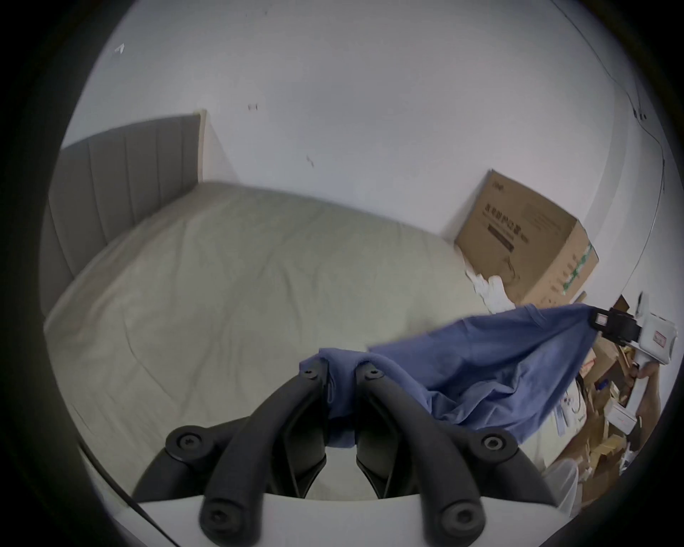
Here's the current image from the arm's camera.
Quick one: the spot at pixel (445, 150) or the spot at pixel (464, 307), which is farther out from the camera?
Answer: the spot at pixel (445, 150)
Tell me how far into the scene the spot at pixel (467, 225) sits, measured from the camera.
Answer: 1.010 meters
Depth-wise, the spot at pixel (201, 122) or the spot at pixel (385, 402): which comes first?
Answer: the spot at pixel (385, 402)
